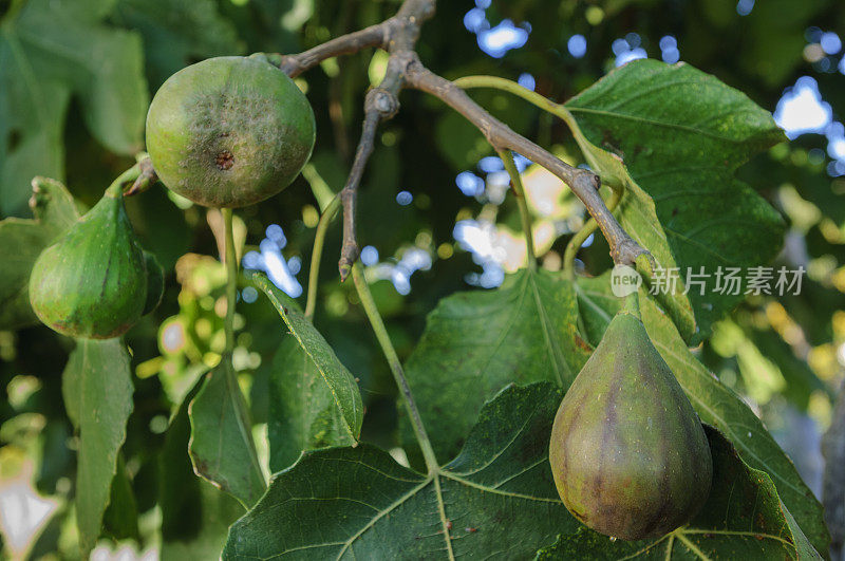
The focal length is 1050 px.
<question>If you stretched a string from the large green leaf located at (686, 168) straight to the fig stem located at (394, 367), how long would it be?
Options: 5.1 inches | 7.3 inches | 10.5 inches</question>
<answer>5.1 inches</answer>
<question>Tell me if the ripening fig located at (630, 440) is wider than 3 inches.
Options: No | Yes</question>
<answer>No</answer>
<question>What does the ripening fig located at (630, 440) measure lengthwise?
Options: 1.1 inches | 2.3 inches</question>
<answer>2.3 inches</answer>
